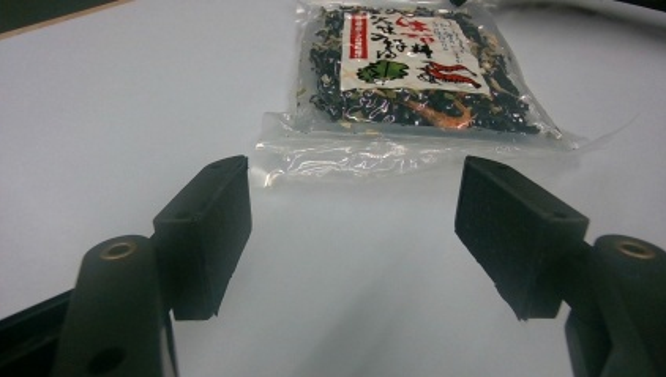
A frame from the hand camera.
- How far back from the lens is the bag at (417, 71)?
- about 23.7 cm
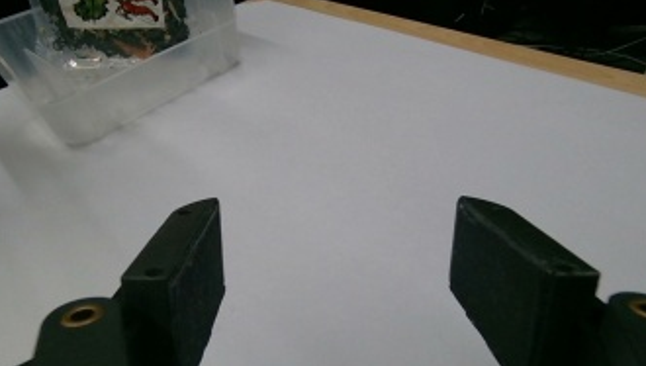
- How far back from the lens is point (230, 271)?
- about 26.3 cm
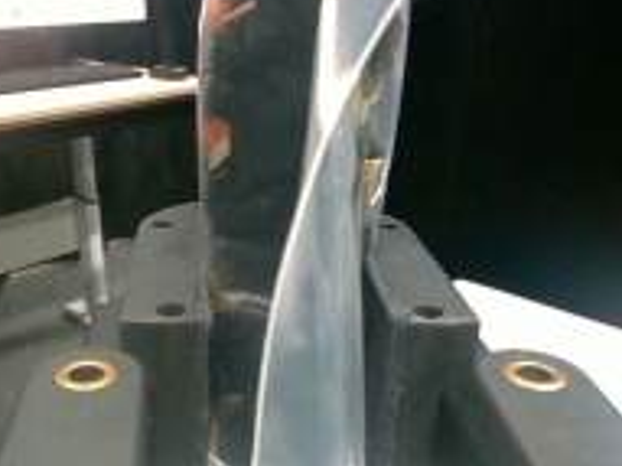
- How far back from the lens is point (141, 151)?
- about 256.6 cm
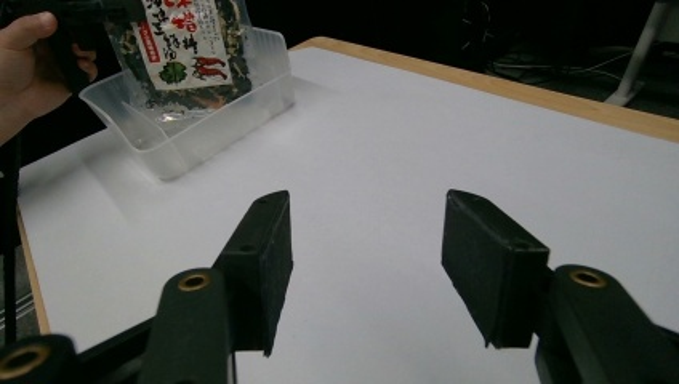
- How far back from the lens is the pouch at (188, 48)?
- about 42.0 cm
